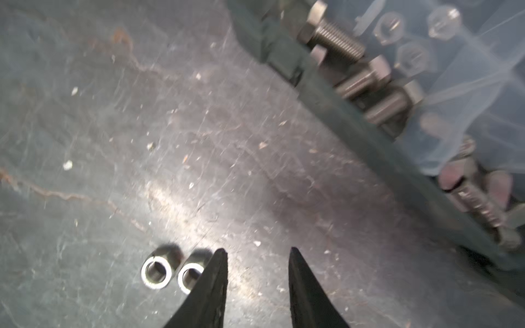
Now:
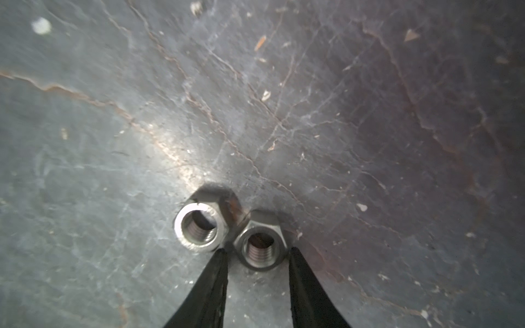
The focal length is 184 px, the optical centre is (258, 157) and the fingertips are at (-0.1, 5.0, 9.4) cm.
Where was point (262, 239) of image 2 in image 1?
[195, 272]
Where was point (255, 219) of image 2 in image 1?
[190, 260]
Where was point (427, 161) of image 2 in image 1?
[288, 209]
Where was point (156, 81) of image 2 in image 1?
[130, 186]
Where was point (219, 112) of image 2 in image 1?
[166, 198]
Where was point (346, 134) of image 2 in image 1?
[239, 201]
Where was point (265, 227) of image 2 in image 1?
[198, 264]
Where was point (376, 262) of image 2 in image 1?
[275, 280]
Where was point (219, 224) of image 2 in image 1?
[168, 269]
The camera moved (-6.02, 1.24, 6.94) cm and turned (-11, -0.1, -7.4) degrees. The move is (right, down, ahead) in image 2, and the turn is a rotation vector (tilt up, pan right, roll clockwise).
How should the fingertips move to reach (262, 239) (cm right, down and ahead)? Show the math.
Match in image 1: (195, 272)
Lens distortion: small
Corrected for the turn = (195, 272) rotated by (11, 0.1, 7.4) degrees = (190, 220)
Shift in x = 190 - 262 = -72 px
Pixels from centre = 190 - 258 = -68 px
Depth = (focal length * move right - pixels from centre * move ahead) / shift = (184 * (-6.02) - (-68) * 6.94) / (-72) = (-1107.68 - (-471.92)) / (-72) = -635.76 / (-72) = 8.8 cm
Right of the camera: about 0.2 cm
Down from the camera: about 3.7 cm
Offset = (right, down, depth) - fingertips = (0.2, 3.7, 8.8) - (-0.1, 5.0, 9.4) = (0.3, -1.3, -0.6) cm
Is that point where the fingertips would close? maybe
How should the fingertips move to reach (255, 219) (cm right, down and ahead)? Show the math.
Match in image 1: (190, 260)
Lens distortion: small
Corrected for the turn = (190, 260) rotated by (11, 0.1, 7.4) degrees = (186, 209)
Shift in x = 186 - 255 = -69 px
Pixels from centre = 186 - 258 = -72 px
Depth = (focal length * move right - pixels from centre * move ahead) / shift = (184 * (-6.02) - (-72) * 6.94) / (-69) = (-1107.68 - (-499.68)) / (-69) = -608 / (-69) = 8.8 cm
Right of the camera: about -0.1 cm
Down from the camera: about 2.8 cm
Offset = (right, down, depth) - fingertips = (-0.1, 2.8, 8.8) - (-0.1, 5.0, 9.4) = (0.0, -2.2, -0.6) cm
Is that point where the fingertips would close? no
